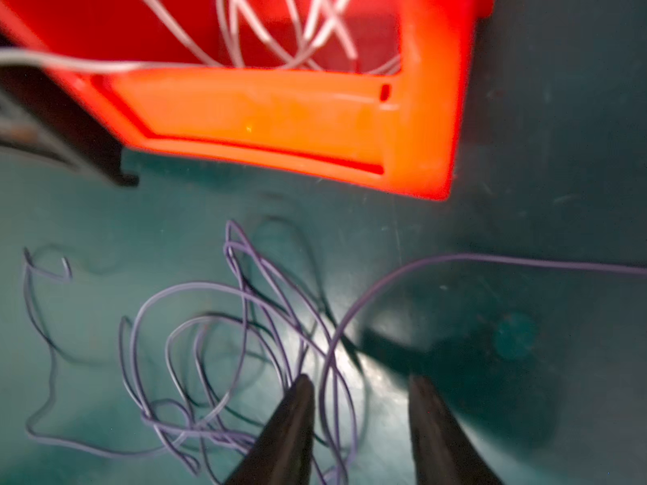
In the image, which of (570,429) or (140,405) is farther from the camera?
(140,405)

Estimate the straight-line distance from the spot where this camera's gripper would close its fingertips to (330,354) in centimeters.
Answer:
2.3

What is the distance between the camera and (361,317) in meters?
0.113

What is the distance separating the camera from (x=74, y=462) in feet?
0.804

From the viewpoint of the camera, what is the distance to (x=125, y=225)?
0.187 m

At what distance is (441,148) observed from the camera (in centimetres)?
5.9

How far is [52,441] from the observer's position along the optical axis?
259 mm

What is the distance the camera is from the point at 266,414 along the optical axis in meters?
0.143

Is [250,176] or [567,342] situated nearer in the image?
[567,342]

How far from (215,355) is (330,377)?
7.1cm

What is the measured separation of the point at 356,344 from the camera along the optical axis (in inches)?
4.54

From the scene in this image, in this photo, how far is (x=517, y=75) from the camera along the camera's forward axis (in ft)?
0.261

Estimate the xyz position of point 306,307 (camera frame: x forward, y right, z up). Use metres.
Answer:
(0.126, -0.007, -0.027)

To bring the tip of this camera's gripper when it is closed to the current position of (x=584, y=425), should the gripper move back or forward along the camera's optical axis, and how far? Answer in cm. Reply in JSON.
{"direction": "back", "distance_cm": 1.7}

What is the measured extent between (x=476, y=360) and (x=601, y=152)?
73 millimetres

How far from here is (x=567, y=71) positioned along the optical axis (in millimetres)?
73

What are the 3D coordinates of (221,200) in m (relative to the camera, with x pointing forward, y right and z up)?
(0.146, -0.051, 0.020)

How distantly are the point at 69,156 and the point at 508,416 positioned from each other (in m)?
0.179

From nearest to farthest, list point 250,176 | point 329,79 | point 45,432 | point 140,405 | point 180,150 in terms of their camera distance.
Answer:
point 329,79 < point 180,150 < point 250,176 < point 140,405 < point 45,432

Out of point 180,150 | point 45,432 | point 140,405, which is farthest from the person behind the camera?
point 45,432

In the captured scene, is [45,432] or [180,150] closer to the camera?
[180,150]

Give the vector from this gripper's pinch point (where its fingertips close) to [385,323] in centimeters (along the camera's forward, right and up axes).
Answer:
(1.3, 1.3, 1.8)

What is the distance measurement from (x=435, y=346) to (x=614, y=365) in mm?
53

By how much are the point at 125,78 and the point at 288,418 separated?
4.06 inches

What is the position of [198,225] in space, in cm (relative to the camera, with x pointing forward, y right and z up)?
(15.6, -6.6, 0.9)

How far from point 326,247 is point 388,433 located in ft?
0.250

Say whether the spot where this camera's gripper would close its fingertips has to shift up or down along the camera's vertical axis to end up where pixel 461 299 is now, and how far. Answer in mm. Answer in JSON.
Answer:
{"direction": "up", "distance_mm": 29}
